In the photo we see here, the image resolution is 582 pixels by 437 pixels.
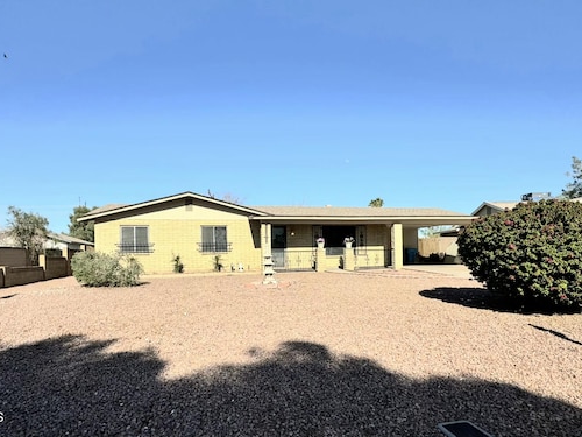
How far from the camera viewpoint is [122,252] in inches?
731

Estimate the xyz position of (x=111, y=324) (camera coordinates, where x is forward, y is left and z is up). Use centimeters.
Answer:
(752, 331, -196)

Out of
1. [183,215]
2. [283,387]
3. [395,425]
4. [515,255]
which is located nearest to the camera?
[395,425]

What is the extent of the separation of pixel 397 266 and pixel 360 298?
11006 mm

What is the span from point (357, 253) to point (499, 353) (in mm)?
16512

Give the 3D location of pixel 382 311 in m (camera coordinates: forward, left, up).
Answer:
(8.37, -1.92, -1.96)

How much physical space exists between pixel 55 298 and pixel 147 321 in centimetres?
501

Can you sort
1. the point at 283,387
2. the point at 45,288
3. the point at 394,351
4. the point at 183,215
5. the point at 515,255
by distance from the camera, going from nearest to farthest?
1. the point at 283,387
2. the point at 394,351
3. the point at 515,255
4. the point at 45,288
5. the point at 183,215

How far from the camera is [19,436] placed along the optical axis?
3.35 m

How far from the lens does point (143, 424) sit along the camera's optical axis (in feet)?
11.5

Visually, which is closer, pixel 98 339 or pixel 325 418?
pixel 325 418

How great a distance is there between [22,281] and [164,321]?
11604 millimetres

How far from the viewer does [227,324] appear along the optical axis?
287 inches

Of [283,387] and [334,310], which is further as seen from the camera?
[334,310]

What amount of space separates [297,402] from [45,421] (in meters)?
2.23

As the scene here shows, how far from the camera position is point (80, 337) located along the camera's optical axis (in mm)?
6637

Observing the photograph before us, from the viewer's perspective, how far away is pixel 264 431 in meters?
3.34

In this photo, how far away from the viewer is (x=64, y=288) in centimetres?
1389

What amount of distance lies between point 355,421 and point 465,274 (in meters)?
15.2

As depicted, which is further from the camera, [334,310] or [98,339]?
[334,310]

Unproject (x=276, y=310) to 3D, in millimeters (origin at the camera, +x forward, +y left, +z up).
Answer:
(8660, 310, -1983)

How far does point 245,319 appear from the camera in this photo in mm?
7700

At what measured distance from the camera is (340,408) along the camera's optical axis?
148 inches
